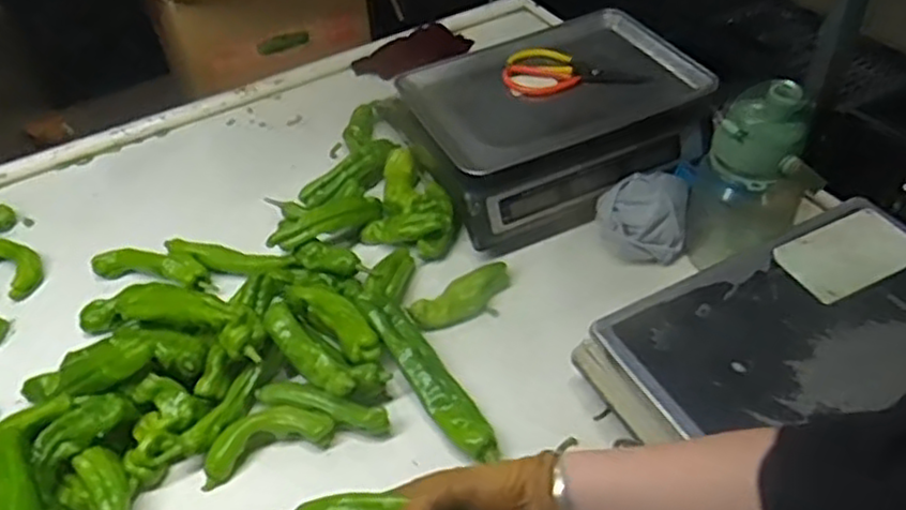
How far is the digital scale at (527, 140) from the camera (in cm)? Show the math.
Edge pixels: (434, 174), (711, 71)
Actual size ≈ 37.4 cm
Size in the image = √((711 - 434)² + (174 - 71)²) = 296 px
Focal length ≈ 750 px
Depth = focal length × actual size / size in the image = 750 × 37.4 / 296 = 94.8 cm
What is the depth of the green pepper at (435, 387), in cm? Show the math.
Edge pixels: (364, 291), (490, 461)
Actual size ≈ 21.1 cm
Size in the image = √((490 - 364)² + (461 - 291)²) = 212 px
Depth = focal length × actual size / size in the image = 750 × 21.1 / 212 = 74.6 cm
